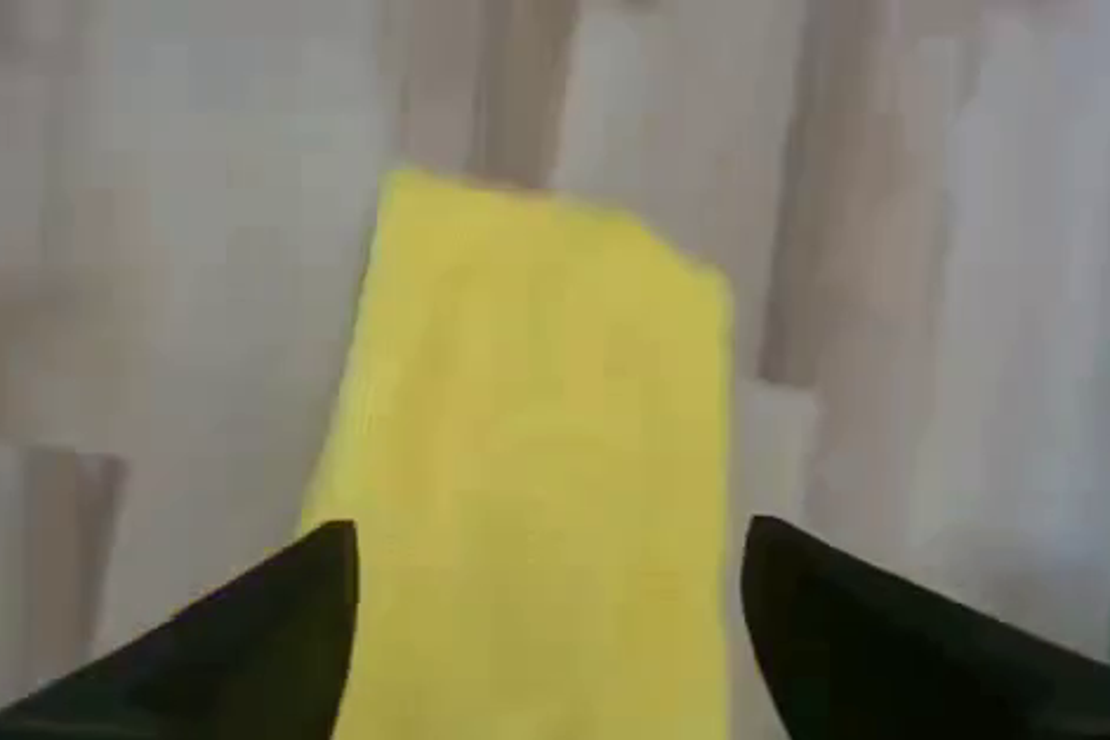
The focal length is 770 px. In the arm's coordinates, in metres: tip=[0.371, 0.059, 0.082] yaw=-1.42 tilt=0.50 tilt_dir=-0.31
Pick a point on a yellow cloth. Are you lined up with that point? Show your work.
Yellow cloth: at (524, 470)
Spot straight below the gripper: (448, 527)
Offset right in the image ≈ 0.019 m
Offset up in the image ≈ 0.014 m
Image right, in the arm's axes = (cos(yaw), sin(yaw)) = (cos(-1.42), sin(-1.42)) = (0.150, -0.989)
Image up, in the arm's axes = (-sin(yaw), cos(yaw)) = (0.989, 0.150)
Move = offset right * image right + offset up * image up = 0.019 * (0.150, -0.989) + 0.014 * (0.989, 0.150) = (0.017, -0.017) m
Goal = tip + move = (0.371, 0.059) + (0.017, -0.017) = (0.388, 0.042) m
Distance to move = sqrt(0.017^2 + (-0.017)^2) = 0.024 m
Lined up (within 0.02 m)? 0.024 >= 0.02, so no
